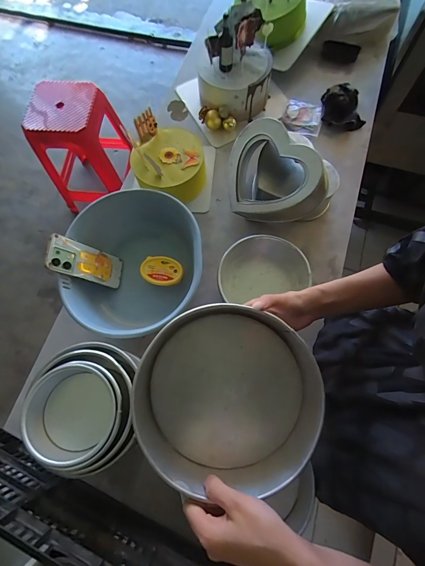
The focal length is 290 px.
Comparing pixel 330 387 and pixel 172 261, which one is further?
pixel 172 261

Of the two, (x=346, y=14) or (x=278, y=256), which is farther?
(x=346, y=14)

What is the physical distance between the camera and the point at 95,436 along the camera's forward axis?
0.519m

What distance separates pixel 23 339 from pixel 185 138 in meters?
1.196

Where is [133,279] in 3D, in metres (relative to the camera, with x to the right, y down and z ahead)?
(-0.189, -0.009, 0.692)

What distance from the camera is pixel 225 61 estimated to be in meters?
0.717

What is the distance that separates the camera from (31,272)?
1.461 metres

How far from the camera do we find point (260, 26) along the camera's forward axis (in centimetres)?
70.1

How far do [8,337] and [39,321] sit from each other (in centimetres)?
19.0

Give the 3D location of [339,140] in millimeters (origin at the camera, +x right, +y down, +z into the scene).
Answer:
(343, -386, 784)

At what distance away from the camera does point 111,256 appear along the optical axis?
67.0cm

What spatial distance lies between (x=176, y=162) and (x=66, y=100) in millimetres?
758

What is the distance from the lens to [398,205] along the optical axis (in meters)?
1.354

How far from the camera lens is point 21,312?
137.6 centimetres

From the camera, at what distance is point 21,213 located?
1505mm

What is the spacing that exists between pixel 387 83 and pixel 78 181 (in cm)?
147.3

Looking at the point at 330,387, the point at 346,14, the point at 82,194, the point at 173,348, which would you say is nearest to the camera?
the point at 173,348

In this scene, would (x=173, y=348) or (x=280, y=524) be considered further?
(x=173, y=348)

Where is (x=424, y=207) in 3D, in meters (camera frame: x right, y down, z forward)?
(0.981, -0.351, 1.343)

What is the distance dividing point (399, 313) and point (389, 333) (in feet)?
0.168

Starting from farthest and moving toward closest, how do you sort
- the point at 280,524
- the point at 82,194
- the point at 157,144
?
the point at 82,194 > the point at 157,144 > the point at 280,524

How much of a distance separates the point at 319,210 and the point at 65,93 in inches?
41.80

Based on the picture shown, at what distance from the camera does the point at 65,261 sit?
1.911 ft
